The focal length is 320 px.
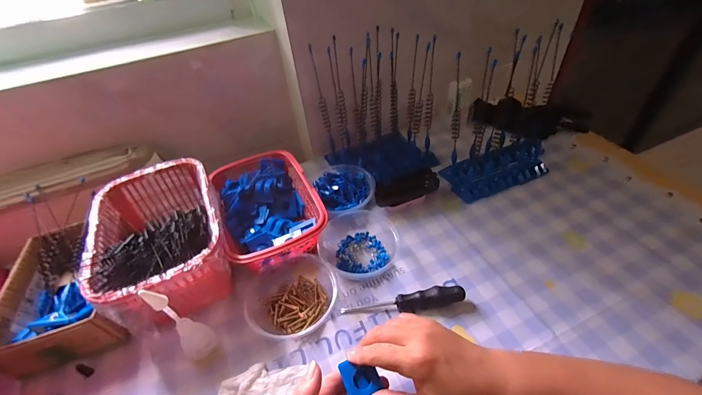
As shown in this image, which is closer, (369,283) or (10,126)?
(369,283)

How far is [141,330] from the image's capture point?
38.7 centimetres

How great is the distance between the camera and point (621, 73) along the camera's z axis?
4.822 feet

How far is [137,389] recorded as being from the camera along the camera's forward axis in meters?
0.38

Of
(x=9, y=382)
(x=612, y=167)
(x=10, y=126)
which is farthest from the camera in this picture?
(x=612, y=167)

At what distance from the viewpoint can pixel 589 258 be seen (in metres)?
0.44

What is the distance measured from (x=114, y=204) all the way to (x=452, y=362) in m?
0.50

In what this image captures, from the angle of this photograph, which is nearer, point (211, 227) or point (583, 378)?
point (583, 378)

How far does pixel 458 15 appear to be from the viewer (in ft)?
1.95

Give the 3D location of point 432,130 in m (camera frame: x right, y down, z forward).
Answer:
(0.175, -0.144, 0.683)

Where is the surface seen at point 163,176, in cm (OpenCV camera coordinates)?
(-29.7, -3.3, 50.8)

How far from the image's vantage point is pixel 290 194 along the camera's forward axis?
0.55 metres

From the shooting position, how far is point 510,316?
15.65 inches

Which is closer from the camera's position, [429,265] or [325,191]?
[429,265]

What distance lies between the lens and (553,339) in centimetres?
37.0

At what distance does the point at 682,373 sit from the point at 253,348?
1.567 feet

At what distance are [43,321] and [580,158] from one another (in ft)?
2.77

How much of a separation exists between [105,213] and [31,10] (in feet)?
2.23

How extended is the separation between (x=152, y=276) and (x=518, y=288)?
44.9cm

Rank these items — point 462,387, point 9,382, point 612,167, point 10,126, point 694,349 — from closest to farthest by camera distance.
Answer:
point 462,387
point 694,349
point 9,382
point 10,126
point 612,167

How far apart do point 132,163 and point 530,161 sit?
681 millimetres

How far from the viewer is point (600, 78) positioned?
5.187 feet

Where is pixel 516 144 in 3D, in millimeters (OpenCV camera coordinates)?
(302, -97, 580)
